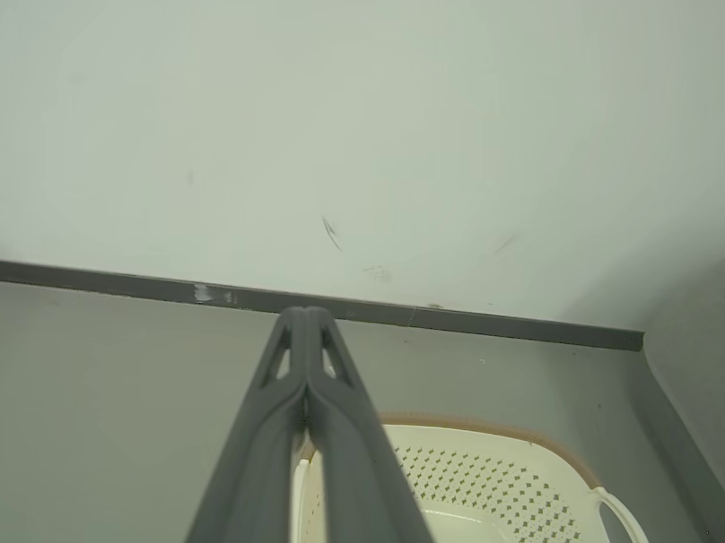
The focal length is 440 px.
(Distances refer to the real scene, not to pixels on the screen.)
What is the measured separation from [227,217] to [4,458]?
44.9cm

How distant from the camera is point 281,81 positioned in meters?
0.541

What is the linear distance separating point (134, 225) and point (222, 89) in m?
0.291

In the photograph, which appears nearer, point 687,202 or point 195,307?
point 687,202

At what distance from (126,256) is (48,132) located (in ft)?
0.776

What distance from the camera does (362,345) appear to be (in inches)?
30.20

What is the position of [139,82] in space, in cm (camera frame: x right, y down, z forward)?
(-28.4, -24.3, 53.8)

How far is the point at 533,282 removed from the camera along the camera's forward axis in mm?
771

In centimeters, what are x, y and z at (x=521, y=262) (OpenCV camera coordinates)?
(25.7, -1.3, 74.0)

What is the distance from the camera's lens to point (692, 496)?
0.644m

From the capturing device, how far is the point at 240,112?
567 mm

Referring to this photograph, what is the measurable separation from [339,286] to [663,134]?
50.5 centimetres

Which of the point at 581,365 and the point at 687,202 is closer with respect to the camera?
the point at 687,202

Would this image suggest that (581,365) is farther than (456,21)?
Yes

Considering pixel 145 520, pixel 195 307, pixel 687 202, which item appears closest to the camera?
pixel 145 520

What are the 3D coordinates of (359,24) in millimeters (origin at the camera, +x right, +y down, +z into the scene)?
(-4, -278, 500)

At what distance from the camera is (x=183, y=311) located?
2.429 feet

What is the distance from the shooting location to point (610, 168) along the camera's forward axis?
0.622 m

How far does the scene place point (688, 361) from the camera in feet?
2.045

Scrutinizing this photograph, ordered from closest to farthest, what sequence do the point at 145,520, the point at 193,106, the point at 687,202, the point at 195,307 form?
the point at 145,520 → the point at 193,106 → the point at 687,202 → the point at 195,307

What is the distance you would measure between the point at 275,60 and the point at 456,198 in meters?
0.311

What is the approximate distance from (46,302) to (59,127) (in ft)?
0.993

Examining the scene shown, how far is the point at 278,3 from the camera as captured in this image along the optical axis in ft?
1.586
